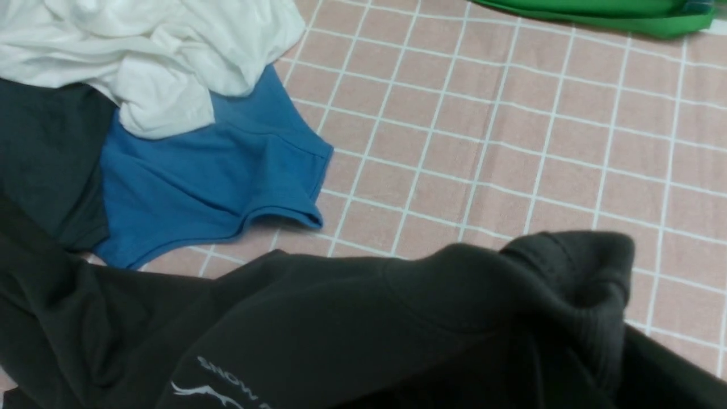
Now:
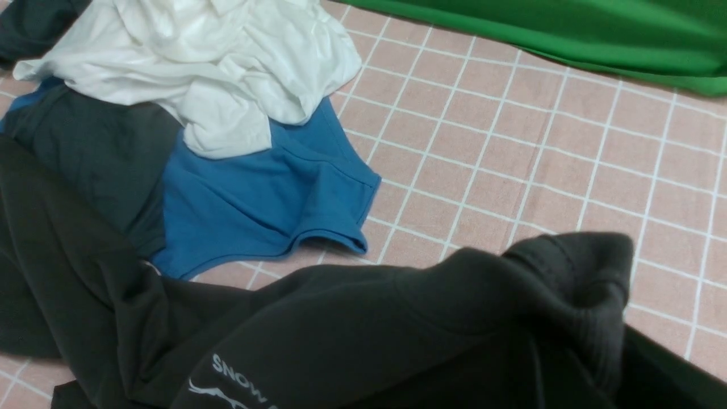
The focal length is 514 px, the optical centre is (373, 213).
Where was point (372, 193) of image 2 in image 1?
[325, 164]
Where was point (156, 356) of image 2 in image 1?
[105, 353]
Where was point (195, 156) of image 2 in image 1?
[133, 137]
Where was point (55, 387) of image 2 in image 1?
[5, 393]
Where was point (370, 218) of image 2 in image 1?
[324, 190]
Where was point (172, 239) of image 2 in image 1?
[116, 228]
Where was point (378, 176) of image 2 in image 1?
[330, 146]
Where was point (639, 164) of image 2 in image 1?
[596, 114]
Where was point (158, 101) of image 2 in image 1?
[88, 81]
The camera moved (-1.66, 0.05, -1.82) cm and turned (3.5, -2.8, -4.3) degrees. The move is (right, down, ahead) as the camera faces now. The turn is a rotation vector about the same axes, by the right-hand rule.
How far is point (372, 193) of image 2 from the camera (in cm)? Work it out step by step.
Same point in image 1: (325, 164)
Lens distortion: small
Without the rotation = (325, 164) rotated by (-3.5, 2.8, 4.3) degrees = (353, 193)
Shift in x = 353 - 372 = -19 px
Pixels from centre = 353 - 373 = -20 px
Depth = (focal length * move right - pixels from centre * move ahead) / shift = (514 * (-1.66) - (-20) * (-1.82)) / (-19) = (-853.24 - 36.4) / (-19) = -889.64 / (-19) = 46.8 cm
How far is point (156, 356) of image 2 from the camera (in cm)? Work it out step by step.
Same point in image 1: (105, 353)
Lens distortion: small
Without the rotation = (105, 353) rotated by (-3.5, 2.8, 4.3) degrees = (121, 364)
Shift in x = 121 - 156 = -35 px
Pixels from centre = 121 - 373 = -252 px
Depth = (focal length * move right - pixels from centre * move ahead) / shift = (514 * (-1.66) - (-252) * (-1.82)) / (-35) = (-853.24 - 458.64) / (-35) = -1311.88 / (-35) = 37.5 cm
